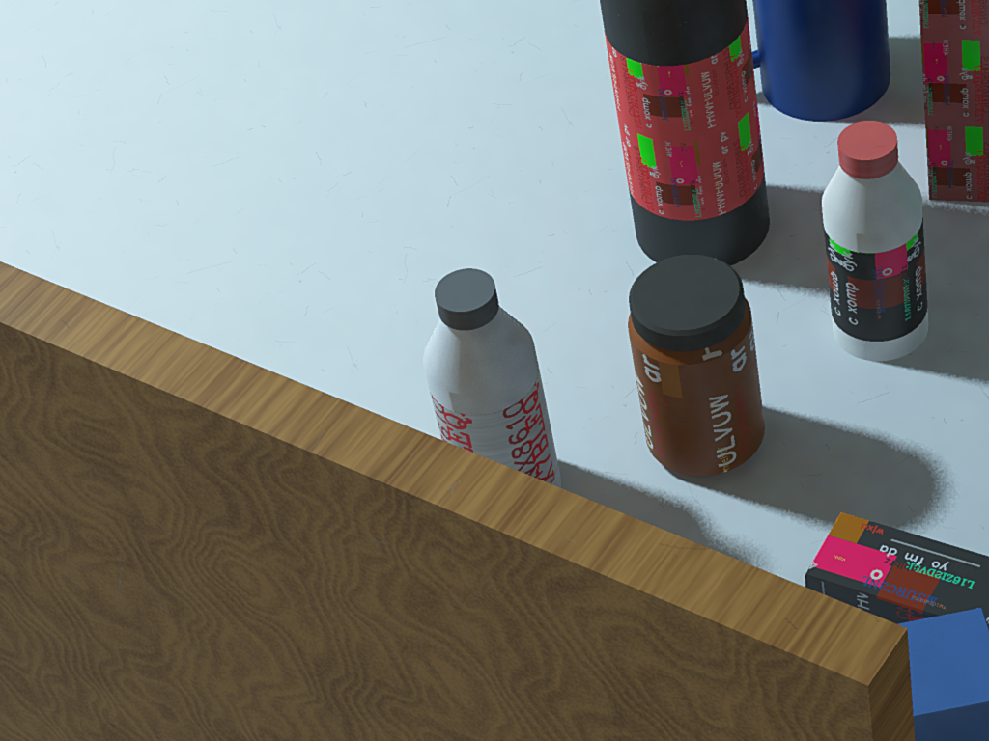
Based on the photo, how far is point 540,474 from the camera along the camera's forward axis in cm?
143.3

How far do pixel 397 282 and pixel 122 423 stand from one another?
2.543ft

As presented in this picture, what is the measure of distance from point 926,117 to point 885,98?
0.365 ft

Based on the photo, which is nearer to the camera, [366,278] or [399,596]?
[399,596]

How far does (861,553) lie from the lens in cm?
135.3

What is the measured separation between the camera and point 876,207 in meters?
1.42

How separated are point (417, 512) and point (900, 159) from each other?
89.5 cm

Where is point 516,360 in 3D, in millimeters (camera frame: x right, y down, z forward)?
(11, -5, 1380)

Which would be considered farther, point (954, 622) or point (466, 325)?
point (466, 325)

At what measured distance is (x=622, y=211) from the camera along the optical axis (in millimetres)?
1603

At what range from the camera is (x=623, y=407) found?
1.50 meters

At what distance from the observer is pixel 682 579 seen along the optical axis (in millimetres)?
716

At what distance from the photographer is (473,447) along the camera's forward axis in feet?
4.62

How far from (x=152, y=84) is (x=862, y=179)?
52.5cm

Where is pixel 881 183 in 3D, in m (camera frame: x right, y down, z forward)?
(0.195, -0.094, 1.417)

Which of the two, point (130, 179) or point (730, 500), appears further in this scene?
point (130, 179)

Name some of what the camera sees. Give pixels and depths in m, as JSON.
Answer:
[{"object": "jar", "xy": [695, 365], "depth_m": 1.388}]

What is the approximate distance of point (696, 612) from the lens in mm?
708
